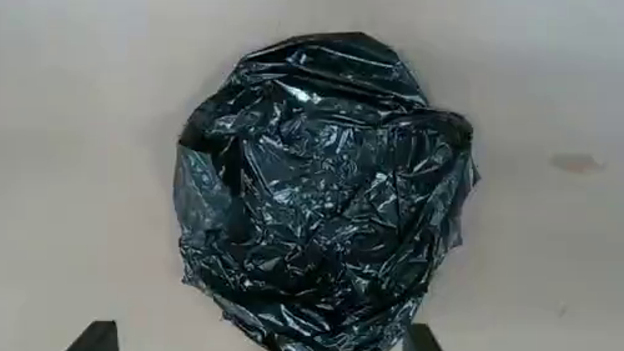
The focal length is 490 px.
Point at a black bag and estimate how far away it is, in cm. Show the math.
Pixel: (325, 199)
Opposite edges: (221, 309), (419, 89)
Span in the image = √((419 − 221)² + (309 − 89)²) = 296 px
Physical span ≈ 33.1 cm
Distance = focal length × physical span ÷ span in the image = 490 × 33.1 ÷ 296 = 54.8 cm
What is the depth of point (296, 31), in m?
0.517
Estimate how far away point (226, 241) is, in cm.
57.7
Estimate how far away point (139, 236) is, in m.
0.592
